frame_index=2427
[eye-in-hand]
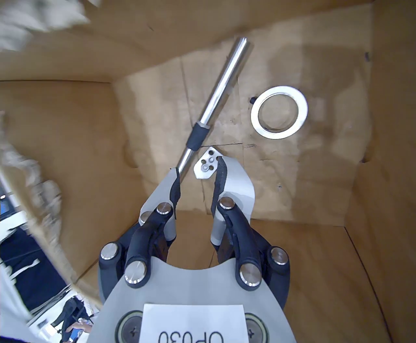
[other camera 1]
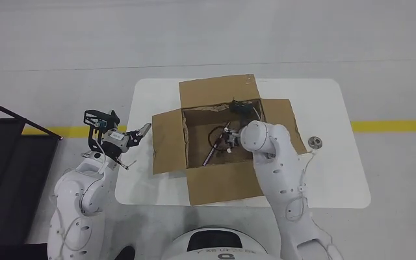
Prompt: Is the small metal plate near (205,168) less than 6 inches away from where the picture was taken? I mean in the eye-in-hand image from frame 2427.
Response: no

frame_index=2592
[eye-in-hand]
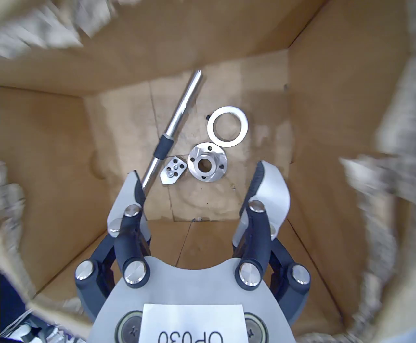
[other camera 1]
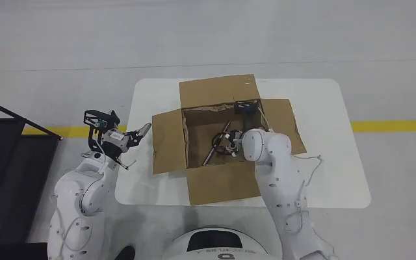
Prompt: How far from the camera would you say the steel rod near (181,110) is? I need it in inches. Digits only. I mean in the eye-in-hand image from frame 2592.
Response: 8.0

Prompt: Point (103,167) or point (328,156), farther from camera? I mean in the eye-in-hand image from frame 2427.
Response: point (103,167)

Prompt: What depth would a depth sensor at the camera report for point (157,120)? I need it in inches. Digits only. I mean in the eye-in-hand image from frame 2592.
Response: 8.8

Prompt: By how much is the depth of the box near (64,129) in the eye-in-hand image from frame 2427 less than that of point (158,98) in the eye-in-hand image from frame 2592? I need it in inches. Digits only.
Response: 2.0

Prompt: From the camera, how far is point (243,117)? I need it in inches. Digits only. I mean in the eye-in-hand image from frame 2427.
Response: 7.1

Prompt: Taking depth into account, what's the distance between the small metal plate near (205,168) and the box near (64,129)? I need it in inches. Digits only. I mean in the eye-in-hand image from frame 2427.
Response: 6.5

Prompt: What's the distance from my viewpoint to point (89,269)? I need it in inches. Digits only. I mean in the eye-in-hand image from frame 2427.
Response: 7.4

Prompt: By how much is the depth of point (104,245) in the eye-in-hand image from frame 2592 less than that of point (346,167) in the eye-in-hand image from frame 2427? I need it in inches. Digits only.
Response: 3.2

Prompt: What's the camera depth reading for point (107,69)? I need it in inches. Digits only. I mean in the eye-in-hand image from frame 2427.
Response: 6.6

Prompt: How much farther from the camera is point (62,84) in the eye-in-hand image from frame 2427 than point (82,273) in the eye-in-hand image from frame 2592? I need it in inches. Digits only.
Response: 3.5

